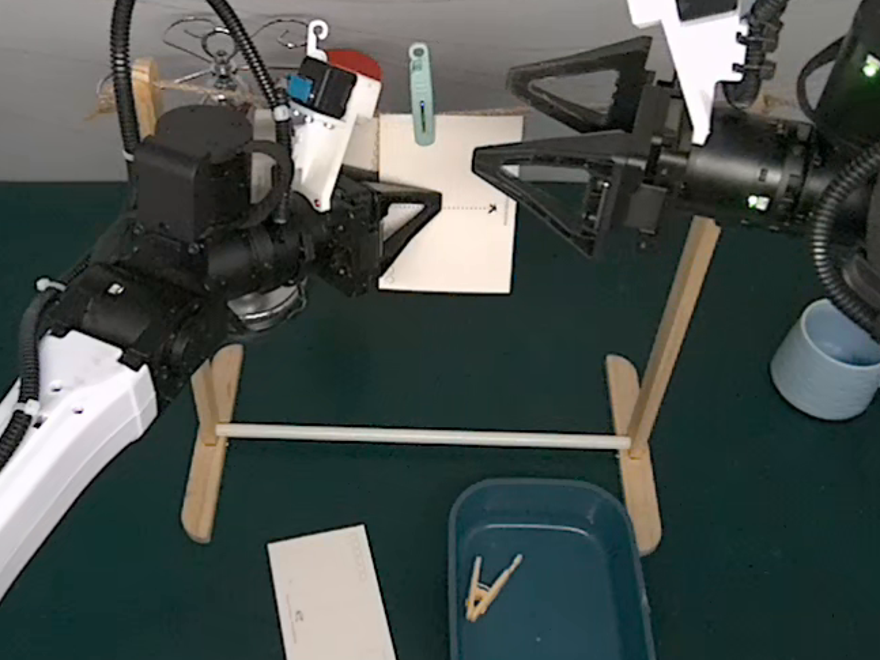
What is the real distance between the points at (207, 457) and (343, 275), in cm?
40.2
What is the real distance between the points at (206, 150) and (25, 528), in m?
0.222
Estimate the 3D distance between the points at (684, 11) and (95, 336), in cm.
34.1
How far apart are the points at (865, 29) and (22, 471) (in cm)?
43.2
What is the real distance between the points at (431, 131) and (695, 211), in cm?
23.4
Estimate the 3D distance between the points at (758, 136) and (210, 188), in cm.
29.4
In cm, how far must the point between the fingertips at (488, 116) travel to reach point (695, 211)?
11.9
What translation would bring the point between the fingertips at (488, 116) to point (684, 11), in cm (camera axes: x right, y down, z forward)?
7.8, -3.3, -8.6
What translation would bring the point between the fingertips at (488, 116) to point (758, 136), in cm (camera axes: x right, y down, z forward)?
12.4, 1.9, -5.3
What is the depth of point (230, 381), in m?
1.047
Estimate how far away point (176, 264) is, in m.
0.585
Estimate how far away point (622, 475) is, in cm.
98.1
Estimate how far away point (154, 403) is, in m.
0.552
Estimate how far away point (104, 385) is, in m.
0.519
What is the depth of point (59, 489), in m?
0.500
